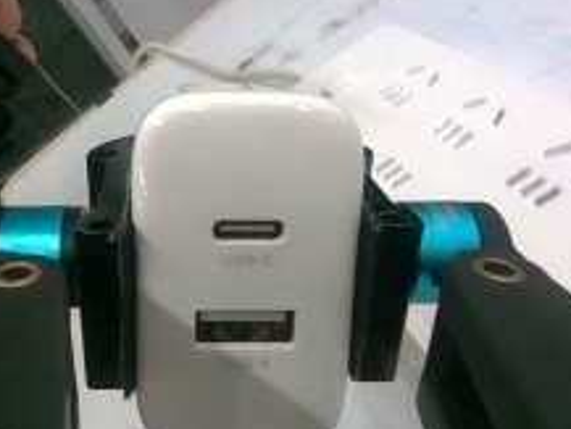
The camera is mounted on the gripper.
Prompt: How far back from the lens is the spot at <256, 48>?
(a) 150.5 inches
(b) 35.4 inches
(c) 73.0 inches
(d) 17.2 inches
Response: (d) 17.2 inches

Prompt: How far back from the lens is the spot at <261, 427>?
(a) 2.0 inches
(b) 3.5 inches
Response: (b) 3.5 inches

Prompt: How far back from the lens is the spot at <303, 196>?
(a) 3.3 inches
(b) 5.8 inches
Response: (a) 3.3 inches

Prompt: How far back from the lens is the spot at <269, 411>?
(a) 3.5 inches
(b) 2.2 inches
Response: (a) 3.5 inches

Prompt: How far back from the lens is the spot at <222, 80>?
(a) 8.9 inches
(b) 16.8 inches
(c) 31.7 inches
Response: (b) 16.8 inches

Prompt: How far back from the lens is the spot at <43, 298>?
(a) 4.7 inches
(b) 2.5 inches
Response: (b) 2.5 inches

